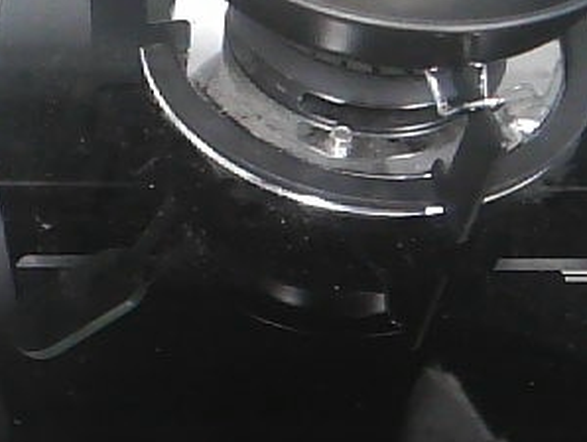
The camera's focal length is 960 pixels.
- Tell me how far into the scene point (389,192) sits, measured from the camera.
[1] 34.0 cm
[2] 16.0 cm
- 1
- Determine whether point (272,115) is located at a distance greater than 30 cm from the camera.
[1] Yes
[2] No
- 1
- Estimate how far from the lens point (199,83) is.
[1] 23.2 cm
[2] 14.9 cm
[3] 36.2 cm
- 3
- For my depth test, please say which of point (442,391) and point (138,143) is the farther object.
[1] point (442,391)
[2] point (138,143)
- 2
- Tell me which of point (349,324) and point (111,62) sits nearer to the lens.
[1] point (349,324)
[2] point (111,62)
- 1
